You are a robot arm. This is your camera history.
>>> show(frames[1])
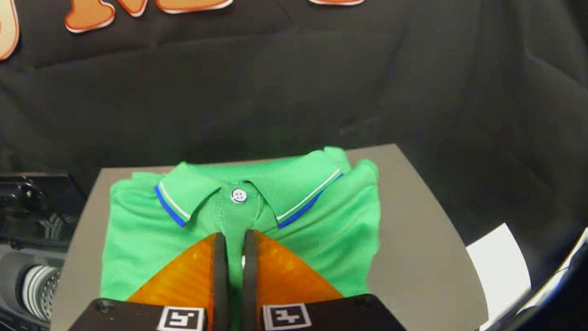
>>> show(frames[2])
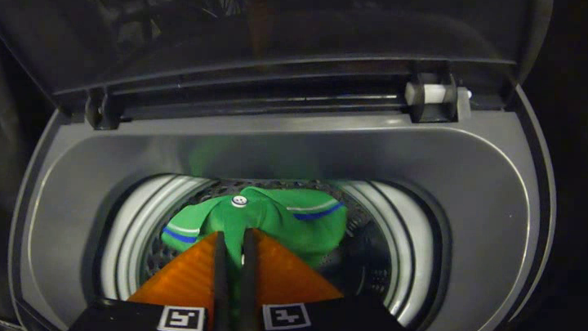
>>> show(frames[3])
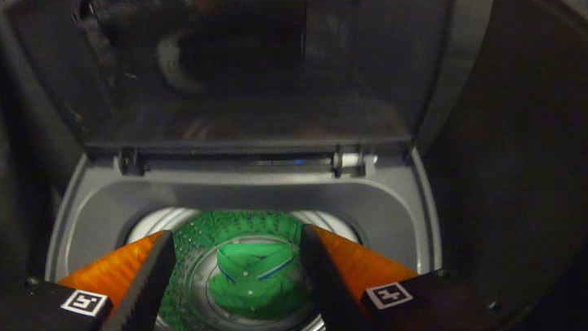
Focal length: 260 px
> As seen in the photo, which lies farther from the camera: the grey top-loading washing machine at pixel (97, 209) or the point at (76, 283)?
the grey top-loading washing machine at pixel (97, 209)
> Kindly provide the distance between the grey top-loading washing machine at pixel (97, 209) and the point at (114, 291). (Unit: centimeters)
21.7cm
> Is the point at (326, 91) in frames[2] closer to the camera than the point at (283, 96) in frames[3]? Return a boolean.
true
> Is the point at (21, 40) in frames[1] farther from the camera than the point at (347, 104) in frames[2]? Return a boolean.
true
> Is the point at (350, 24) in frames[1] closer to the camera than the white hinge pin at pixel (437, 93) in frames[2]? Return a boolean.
false
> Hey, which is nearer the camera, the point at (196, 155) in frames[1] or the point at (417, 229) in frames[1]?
the point at (417, 229) in frames[1]
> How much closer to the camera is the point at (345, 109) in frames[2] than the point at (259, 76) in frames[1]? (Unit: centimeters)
42.6cm
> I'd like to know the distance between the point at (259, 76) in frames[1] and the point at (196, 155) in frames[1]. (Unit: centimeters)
30.2cm
